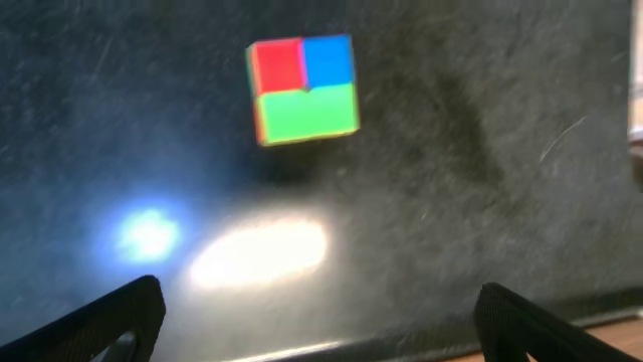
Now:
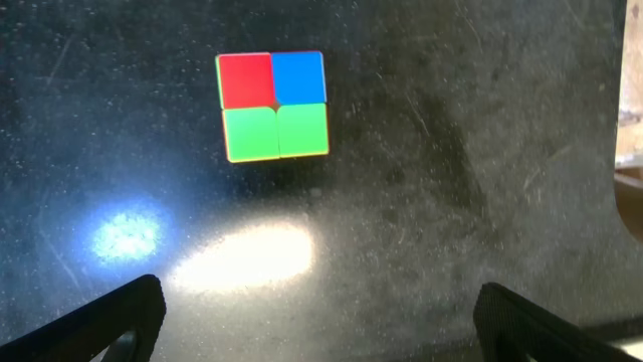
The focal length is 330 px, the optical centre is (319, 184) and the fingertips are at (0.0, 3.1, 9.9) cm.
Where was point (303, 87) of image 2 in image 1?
[333, 70]
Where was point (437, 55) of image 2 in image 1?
[452, 35]
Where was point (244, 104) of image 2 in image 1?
[279, 87]
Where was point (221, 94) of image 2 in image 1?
[256, 80]
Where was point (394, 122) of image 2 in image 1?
[413, 101]
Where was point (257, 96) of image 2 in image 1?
[290, 80]
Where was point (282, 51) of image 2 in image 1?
[313, 36]
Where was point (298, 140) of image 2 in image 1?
[328, 120]
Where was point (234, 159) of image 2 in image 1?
[271, 139]
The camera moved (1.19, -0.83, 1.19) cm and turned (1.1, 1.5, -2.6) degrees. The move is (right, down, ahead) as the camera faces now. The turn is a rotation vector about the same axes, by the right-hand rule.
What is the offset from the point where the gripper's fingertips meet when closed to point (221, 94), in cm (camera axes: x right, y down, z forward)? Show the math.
Same point in image 1: (256, 80)
Lens distortion: small
With the camera's turn undone = (256, 80) rotated by (-1.1, -1.5, 2.6) degrees = (252, 83)
Disparity in x = 252 - 221 = 31 px
Pixels from centre = 252 - 319 = -67 px
Depth = (focal length * move right - pixels from centre * move ahead) / disparity = (330 * 1.19 - (-67) * 1.19) / 31 = (392.7 - (-79.73)) / 31 = 472.43 / 31 = 15.2 cm
Right of the camera = (x - centre x) * depth / focal length = (221 - 319) * 15.2 / 330 = -4.5 cm
Down from the camera = (y - centre y) * depth / focal length = (94 - 184) * 15.2 / 330 = -4.1 cm
From the fingertips = (right, down, depth) - fingertips = (-4.5, -4.1, 15.2) - (0.0, 3.1, 9.9) = (-4.5, -7.2, 5.3) cm
If I closed now, would that point be between the fingertips? no
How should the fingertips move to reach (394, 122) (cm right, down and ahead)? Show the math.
Same point in image 1: (413, 101)
Lens distortion: small
With the camera's turn undone = (413, 101) rotated by (-1.1, -1.5, 2.6) degrees = (407, 112)
Disparity in x = 407 - 394 = 13 px
Pixels from centre = 407 - 319 = 88 px
Depth = (focal length * move right - pixels from centre * move ahead) / disparity = (330 * 1.19 - 88 * 1.19) / 13 = (392.7 - 104.72) / 13 = 287.98 / 13 = 22.2 cm
Right of the camera = (x - centre x) * depth / focal length = (394 - 319) * 22.2 / 330 = 5.0 cm
Down from the camera = (y - centre y) * depth / focal length = (122 - 184) * 22.2 / 330 = -4.2 cm
From the fingertips = (right, down, depth) - fingertips = (5.0, -4.2, 22.2) - (0.0, 3.1, 9.9) = (5.0, -7.3, 12.3) cm
If I closed now, would that point be between the fingertips? no
